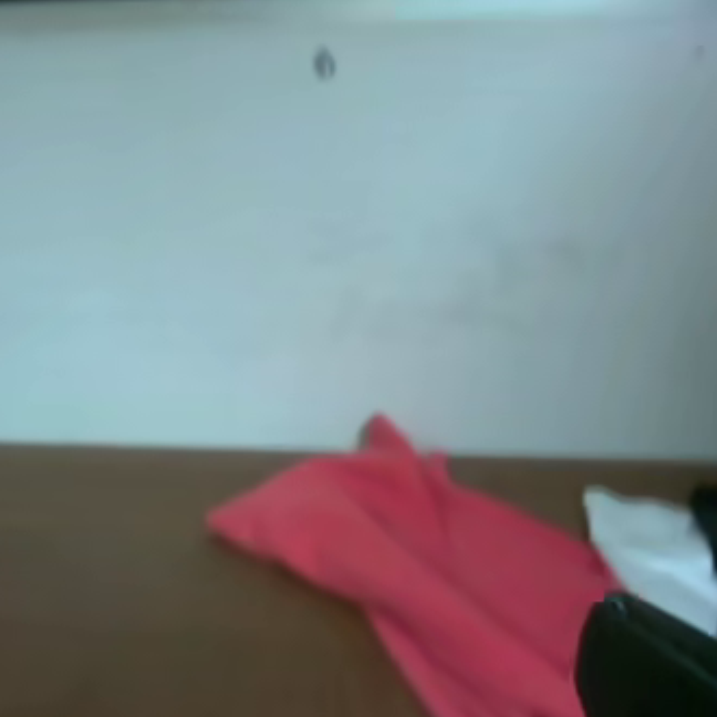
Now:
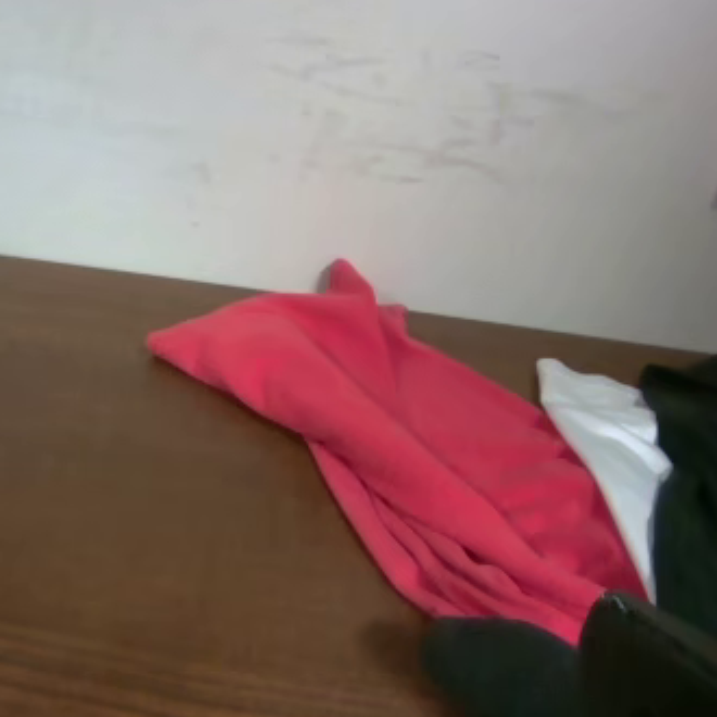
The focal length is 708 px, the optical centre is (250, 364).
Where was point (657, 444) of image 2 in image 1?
[713, 575]
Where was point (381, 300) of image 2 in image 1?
[421, 451]
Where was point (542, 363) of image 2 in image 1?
[588, 498]
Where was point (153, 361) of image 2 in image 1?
[213, 541]
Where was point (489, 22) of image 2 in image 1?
[482, 194]
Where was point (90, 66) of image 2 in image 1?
[132, 272]
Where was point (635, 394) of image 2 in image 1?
[686, 521]
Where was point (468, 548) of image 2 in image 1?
[534, 715]
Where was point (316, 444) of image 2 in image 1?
[373, 612]
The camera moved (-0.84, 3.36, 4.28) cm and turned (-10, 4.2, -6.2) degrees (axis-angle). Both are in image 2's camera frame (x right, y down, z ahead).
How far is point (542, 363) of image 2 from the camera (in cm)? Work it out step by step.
Match in image 1: (588, 498)
Lens distortion: small
Without the rotation = (588, 498) rotated by (10, -4.2, 6.2) degrees = (511, 402)
Shift in y = 402 - 363 = 39 px
Pixels from centre = 402 - 364 = 38 px
Depth = (focal length * move down - pixels from centre * move ahead) / shift = (708 * 3.36 - 38 * 4.28) / 39 = (2378.88 - 162.64) / 39 = 2216.24 / 39 = 56.8 cm
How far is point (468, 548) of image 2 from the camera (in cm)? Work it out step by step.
Match in image 1: (534, 715)
Lens distortion: small
Without the rotation = (534, 715) rotated by (10, -4.2, 6.2) degrees = (429, 589)
Shift in y = 589 - 548 = 41 px
Pixels from centre = 589 - 364 = 225 px
Depth = (focal length * move down - pixels from centre * move ahead) / shift = (708 * 3.36 - 225 * 4.28) / 41 = (2378.88 - 963) / 41 = 1415.88 / 41 = 34.5 cm
